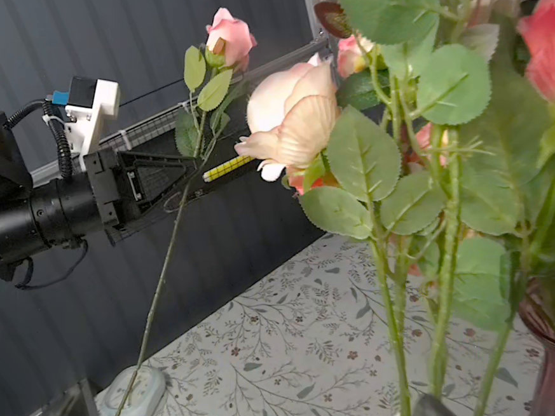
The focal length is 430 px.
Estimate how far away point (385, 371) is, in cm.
62.6
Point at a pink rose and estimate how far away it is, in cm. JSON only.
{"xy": [229, 40], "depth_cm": 45.3}
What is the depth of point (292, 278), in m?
0.882
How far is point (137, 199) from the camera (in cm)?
40.6
